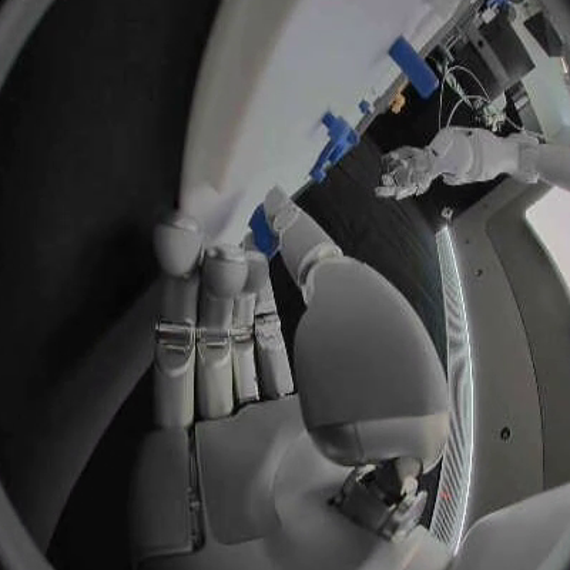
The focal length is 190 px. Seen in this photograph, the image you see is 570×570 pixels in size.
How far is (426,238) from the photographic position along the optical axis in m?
1.90

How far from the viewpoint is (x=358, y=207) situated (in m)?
1.26

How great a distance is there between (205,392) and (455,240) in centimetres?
308.4

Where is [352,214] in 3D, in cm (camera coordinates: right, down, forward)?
(44.6, -37.6, 119.6)

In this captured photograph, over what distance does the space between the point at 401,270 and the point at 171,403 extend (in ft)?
5.09

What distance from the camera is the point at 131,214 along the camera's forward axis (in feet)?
0.17

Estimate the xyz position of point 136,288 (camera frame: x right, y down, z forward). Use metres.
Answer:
(-0.078, 0.001, 0.084)

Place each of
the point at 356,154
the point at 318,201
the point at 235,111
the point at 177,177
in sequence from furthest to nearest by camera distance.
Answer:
1. the point at 356,154
2. the point at 318,201
3. the point at 177,177
4. the point at 235,111

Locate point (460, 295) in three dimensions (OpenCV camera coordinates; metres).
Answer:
(1.950, 0.093, 1.594)

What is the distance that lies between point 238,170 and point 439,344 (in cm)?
192.8

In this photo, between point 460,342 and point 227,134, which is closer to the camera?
point 227,134

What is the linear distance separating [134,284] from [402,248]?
174.0 cm

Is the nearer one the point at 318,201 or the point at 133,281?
the point at 133,281

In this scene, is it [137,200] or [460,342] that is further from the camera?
[460,342]

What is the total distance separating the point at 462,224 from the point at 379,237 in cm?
196.6

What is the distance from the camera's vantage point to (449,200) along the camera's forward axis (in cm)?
197.4

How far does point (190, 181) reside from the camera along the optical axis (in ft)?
0.20

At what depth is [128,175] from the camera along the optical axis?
0.04 m

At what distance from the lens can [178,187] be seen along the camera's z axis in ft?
0.22

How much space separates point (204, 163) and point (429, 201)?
3.00 metres

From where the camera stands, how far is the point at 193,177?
0.06 m

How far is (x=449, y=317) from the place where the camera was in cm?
154.9

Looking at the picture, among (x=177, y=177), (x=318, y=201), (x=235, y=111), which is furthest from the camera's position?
(x=318, y=201)
